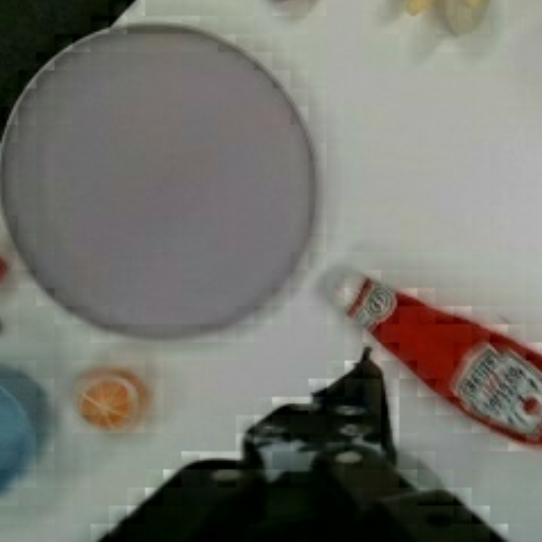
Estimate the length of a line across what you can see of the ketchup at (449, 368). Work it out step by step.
Actual size ≈ 6.1 cm
Endpoints: (437, 394), (473, 323)
Size in pixels = √((473 − 437)² + (394 − 323)²) = 80 px
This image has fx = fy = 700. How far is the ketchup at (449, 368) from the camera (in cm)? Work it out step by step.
Distance from the camera = focal length × actual size ÷ size in pixels = 700 × 6.1 ÷ 80 = 53.4 cm
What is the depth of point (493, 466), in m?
0.564
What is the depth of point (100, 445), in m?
0.556
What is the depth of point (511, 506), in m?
0.562
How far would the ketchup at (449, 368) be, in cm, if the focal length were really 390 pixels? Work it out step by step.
Distance from the camera = focal length × actual size ÷ size in pixels = 390 × 6.1 ÷ 80 = 29.7 cm
